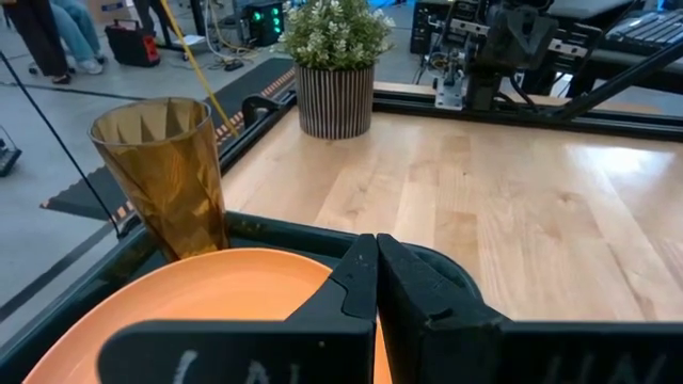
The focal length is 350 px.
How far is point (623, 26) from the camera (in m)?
0.831
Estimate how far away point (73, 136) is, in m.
2.368
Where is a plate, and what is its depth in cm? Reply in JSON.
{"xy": [215, 304], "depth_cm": 29.9}
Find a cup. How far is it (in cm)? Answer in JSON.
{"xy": [165, 176], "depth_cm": 25.9}
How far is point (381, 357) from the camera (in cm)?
24.6
